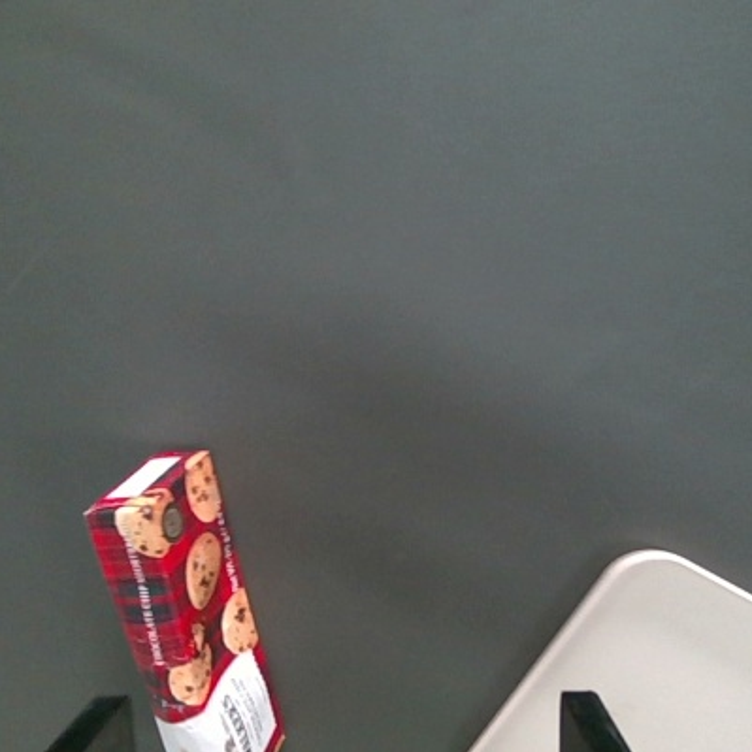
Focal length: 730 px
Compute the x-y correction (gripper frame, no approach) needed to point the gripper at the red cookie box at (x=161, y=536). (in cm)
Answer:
12.7 left; 3.7 down
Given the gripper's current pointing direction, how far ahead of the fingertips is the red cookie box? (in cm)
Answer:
27.2
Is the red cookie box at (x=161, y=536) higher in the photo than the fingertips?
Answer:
yes
